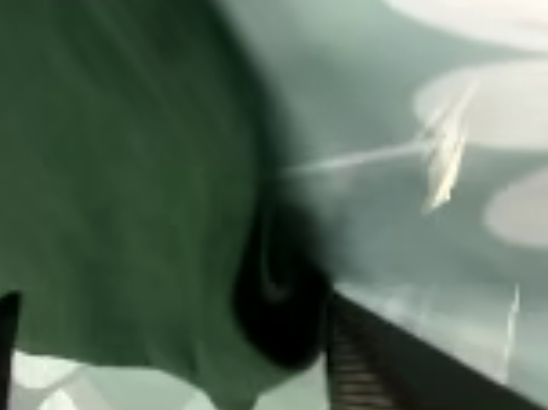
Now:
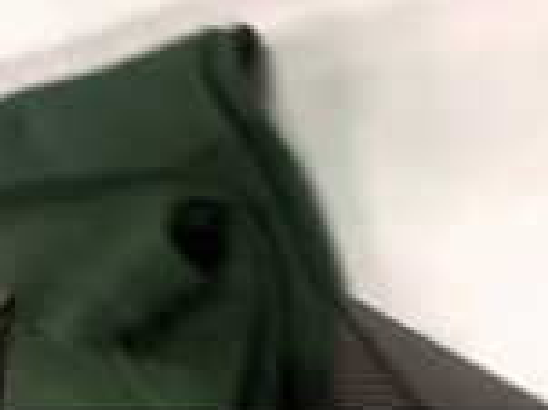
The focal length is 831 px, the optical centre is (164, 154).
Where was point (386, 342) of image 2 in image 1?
on the gripper
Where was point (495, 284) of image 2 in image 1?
out of view
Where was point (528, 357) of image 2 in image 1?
out of view
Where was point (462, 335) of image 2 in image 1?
out of view
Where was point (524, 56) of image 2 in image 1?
out of view
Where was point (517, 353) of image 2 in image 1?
out of view
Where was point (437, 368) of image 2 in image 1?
on the gripper
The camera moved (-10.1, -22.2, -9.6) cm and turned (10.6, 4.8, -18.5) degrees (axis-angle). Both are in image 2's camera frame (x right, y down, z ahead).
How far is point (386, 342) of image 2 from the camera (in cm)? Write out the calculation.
Same point in image 1: it moves with the camera, so can't triangulate
Depth: about 16.3 cm
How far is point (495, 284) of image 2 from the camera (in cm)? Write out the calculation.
Same point in image 1: out of view, so can't triangulate
Depth: about 18.6 cm
